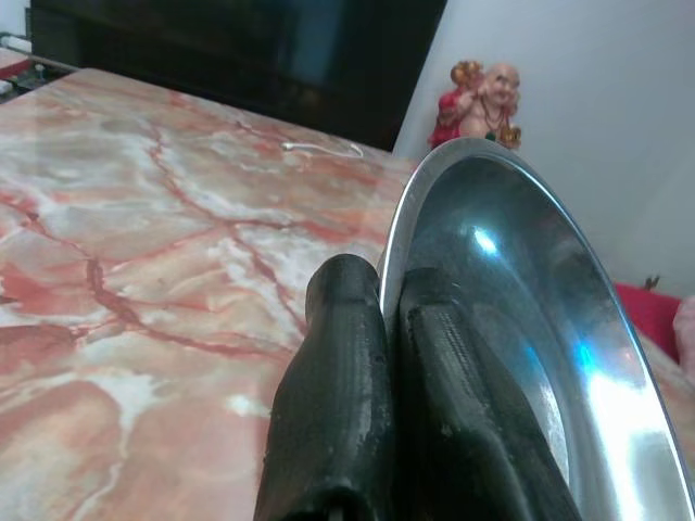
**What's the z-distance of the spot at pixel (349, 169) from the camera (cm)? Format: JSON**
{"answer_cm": 78.2}

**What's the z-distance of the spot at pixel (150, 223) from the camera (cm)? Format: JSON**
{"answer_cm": 42.0}

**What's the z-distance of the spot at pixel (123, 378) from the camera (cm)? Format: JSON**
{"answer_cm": 26.3}

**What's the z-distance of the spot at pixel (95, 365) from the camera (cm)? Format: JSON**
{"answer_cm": 26.4}

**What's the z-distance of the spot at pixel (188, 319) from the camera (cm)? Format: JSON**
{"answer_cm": 32.4}

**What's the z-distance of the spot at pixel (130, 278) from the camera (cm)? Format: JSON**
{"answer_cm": 34.1}

